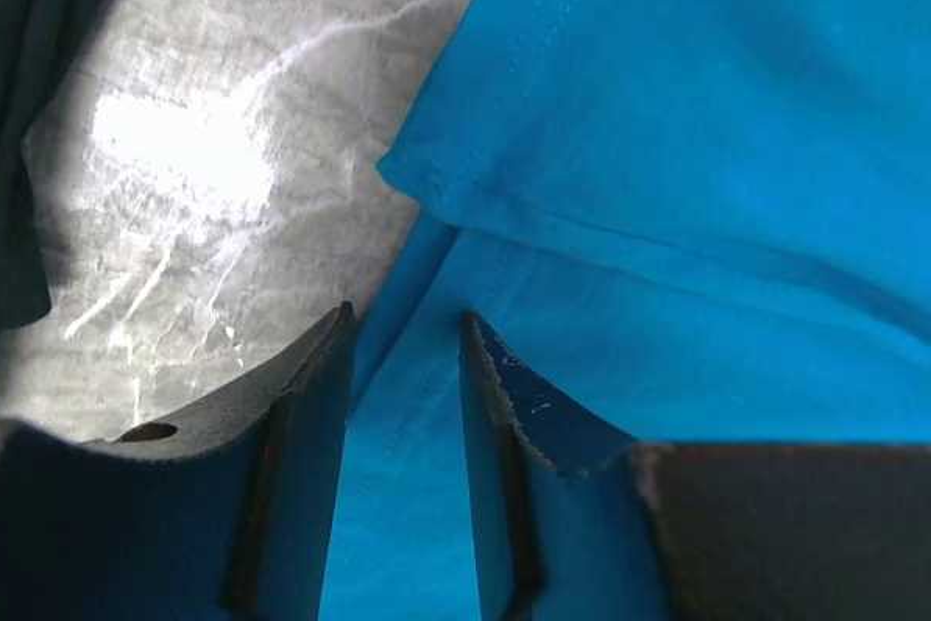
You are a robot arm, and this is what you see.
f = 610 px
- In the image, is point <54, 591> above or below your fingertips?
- below
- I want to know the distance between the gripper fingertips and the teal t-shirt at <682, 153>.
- 75 millimeters
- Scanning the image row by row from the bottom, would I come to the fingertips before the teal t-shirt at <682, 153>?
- yes
